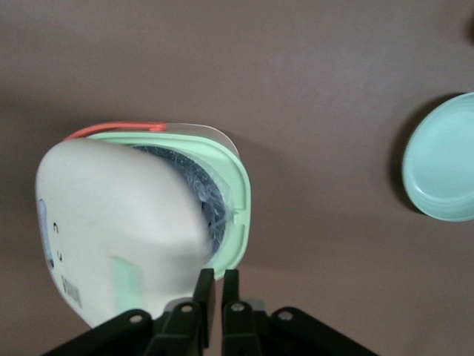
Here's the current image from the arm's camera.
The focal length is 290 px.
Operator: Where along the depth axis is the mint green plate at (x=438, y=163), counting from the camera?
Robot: 44.2 cm.
